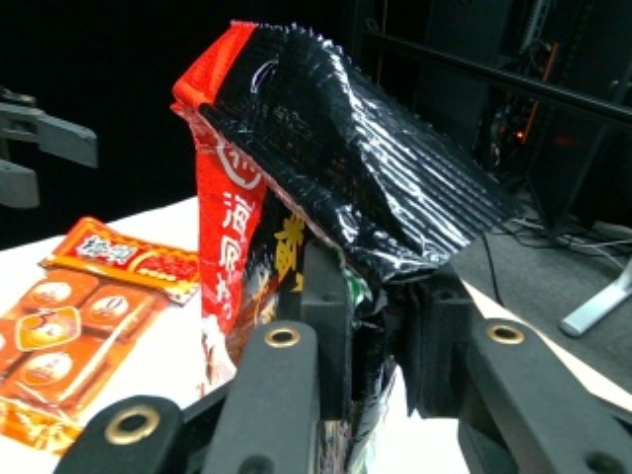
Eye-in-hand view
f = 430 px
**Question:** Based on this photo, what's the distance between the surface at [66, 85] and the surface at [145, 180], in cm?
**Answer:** Approximately 33.0 centimeters.

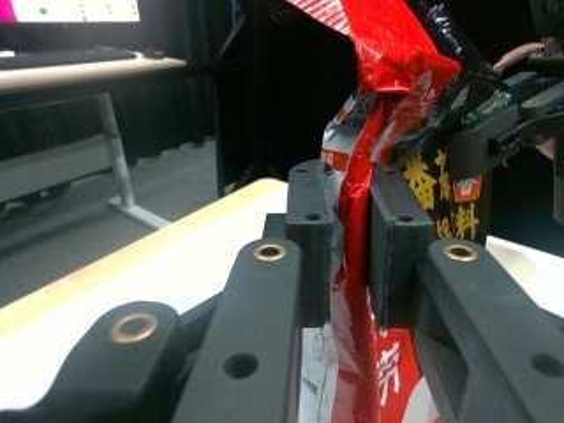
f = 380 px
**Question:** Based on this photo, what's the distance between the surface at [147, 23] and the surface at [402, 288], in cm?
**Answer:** Approximately 246.0 centimeters.

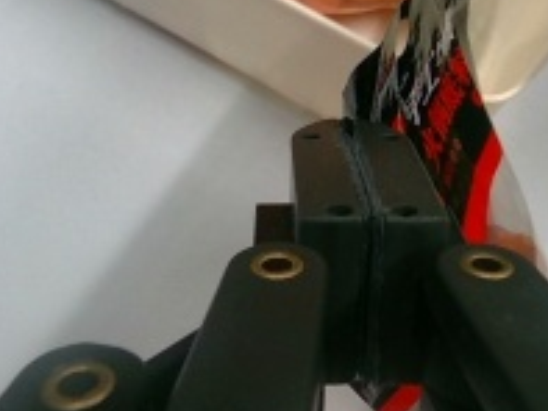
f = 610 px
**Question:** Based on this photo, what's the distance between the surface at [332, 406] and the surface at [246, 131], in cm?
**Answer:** Approximately 11.1 centimeters.

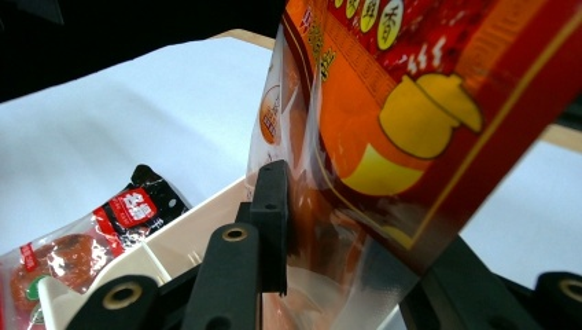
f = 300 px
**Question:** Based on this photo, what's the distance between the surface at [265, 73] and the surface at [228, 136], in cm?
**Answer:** Approximately 16.8 centimeters.

